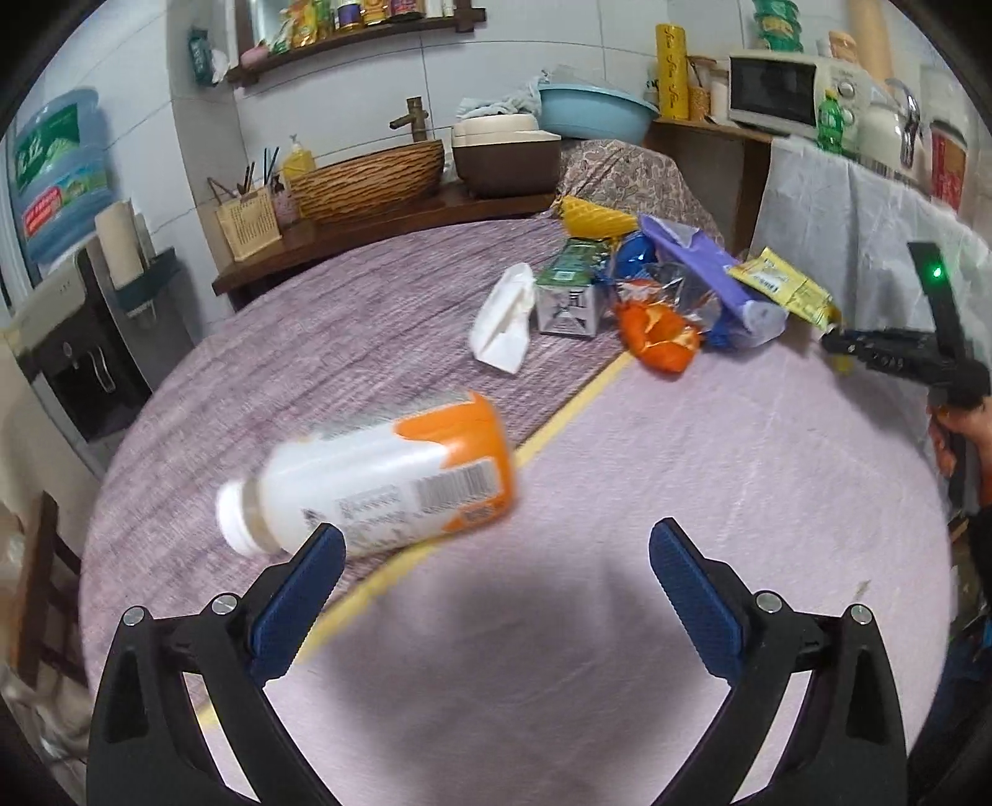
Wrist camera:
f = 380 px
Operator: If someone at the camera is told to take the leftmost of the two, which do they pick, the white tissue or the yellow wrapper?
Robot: the white tissue
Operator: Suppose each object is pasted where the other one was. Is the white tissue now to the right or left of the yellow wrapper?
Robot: right
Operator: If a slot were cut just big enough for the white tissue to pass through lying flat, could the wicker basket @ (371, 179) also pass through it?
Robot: no
